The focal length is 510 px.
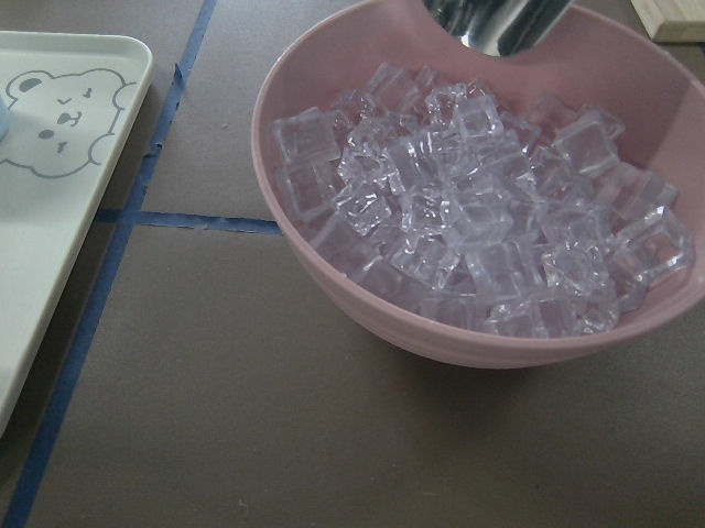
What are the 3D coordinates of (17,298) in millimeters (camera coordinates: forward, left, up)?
(270, 178, -17)

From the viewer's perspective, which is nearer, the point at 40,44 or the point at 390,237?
the point at 390,237

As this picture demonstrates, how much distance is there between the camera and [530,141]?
264mm

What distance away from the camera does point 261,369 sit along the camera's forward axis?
0.26 metres

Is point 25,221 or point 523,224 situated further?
point 25,221

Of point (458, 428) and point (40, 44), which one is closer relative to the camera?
point (458, 428)

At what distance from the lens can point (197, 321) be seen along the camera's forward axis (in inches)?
10.54

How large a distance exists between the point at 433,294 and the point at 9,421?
0.20 metres

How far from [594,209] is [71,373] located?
0.852ft

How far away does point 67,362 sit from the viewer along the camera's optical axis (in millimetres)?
254

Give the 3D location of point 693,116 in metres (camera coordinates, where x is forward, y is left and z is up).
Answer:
(0.230, -0.153, 0.068)

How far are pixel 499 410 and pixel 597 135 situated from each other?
138 millimetres

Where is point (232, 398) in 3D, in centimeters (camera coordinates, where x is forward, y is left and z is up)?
(24.7, 5.8, -6.4)

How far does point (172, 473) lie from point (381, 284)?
0.13 metres

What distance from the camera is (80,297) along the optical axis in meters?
0.27

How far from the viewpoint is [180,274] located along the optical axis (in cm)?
28.3

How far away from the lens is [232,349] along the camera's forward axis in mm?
260

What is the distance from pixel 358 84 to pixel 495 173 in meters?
0.09

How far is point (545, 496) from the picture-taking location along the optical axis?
22.6 cm

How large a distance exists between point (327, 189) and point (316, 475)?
5.05 inches

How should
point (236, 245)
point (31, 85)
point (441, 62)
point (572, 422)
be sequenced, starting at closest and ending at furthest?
point (572, 422) → point (441, 62) → point (236, 245) → point (31, 85)

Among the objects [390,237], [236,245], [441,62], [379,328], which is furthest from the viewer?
[236,245]

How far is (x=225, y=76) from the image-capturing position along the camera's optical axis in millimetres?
370
